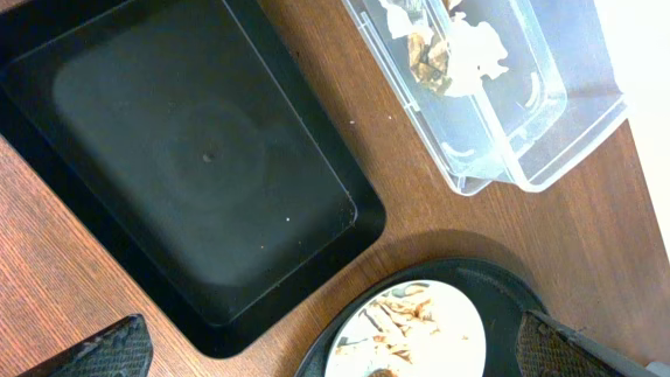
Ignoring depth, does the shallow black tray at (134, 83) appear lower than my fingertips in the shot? No.
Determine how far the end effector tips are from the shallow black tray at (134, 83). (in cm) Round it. 27 cm.
